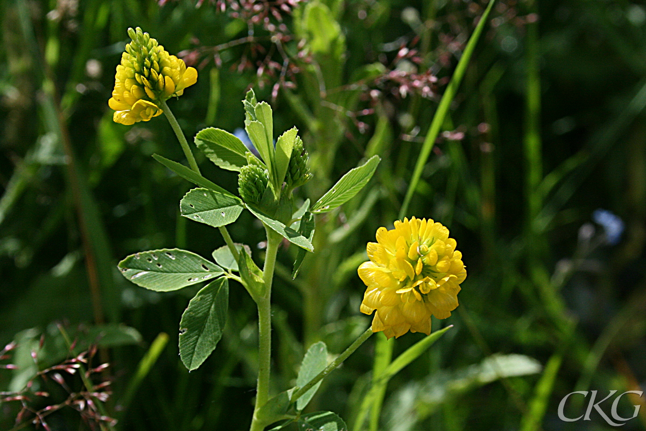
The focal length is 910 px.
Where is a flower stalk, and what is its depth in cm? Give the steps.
Position in the image: (332, 365)
Edge pixels: (290, 401), (371, 331)
Apparent size = √((371 - 290)² + (401 - 331)²) = 107 px
Actual size ≈ 1.9 cm
Depth = focal length × actual size / apparent size = 910 × 1.9 / 107 = 16.2 cm
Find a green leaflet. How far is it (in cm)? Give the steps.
Position in the image: (168, 269)
Edge pixels: (119, 268), (223, 271)
Apparent size = √((223 - 119)² + (271 - 268)²) = 104 px
Actual size ≈ 1.9 cm
Depth = focal length × actual size / apparent size = 910 × 1.9 / 104 = 16.6 cm
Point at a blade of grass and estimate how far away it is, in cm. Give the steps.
Position in the image: (143, 369)
Edge pixels: (119, 415), (164, 333)
Apparent size = √((164 - 119)² + (415 - 333)²) = 94 px
Actual size ≈ 2.3 cm
Depth = focal length × actual size / apparent size = 910 × 2.3 / 94 = 22.3 cm
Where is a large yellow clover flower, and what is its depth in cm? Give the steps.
Position in the image: (411, 276)
Edge pixels: (388, 337), (432, 221)
Apparent size = √((432 - 388)² + (337 - 221)²) = 124 px
Actual size ≈ 2.0 cm
Depth = focal length × actual size / apparent size = 910 × 2.0 / 124 = 14.7 cm
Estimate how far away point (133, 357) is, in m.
0.27
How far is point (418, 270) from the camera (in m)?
0.15
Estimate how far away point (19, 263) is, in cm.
27.7
